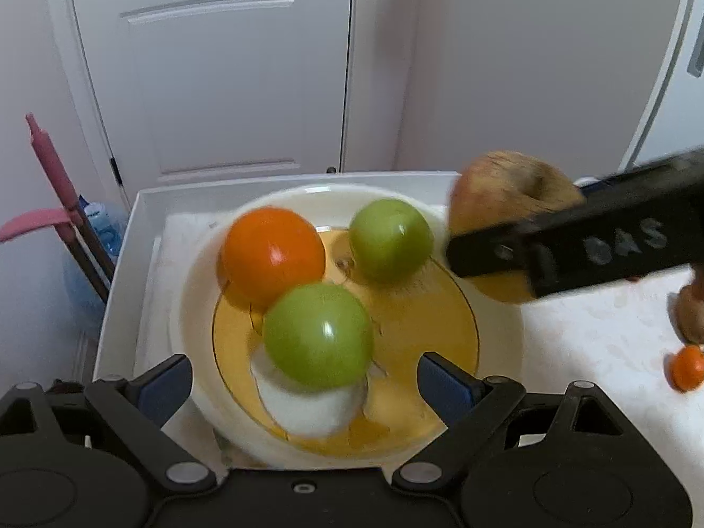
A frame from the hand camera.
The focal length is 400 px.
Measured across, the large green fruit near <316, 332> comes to 0.052 m.
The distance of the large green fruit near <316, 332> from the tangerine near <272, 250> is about 0.057 m.
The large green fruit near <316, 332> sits 0.177 m from the camera.
